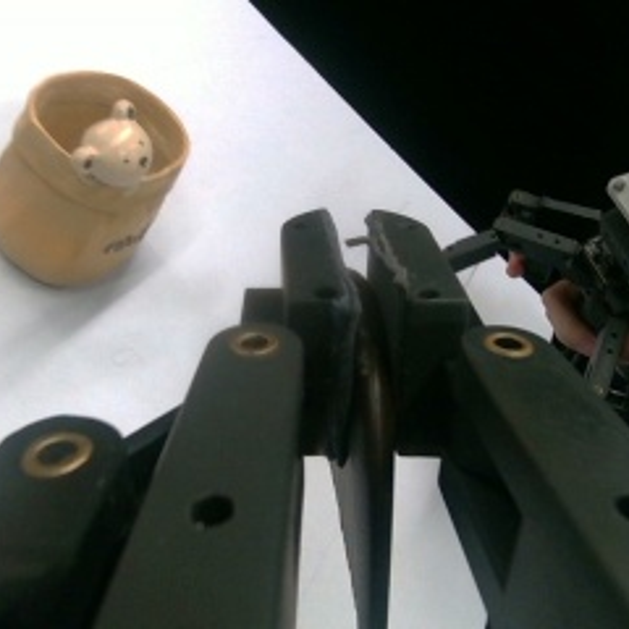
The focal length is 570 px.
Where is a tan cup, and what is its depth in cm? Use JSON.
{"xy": [82, 179], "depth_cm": 23.5}
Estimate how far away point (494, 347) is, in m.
0.081
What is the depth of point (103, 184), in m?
0.237
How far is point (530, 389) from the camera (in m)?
0.071
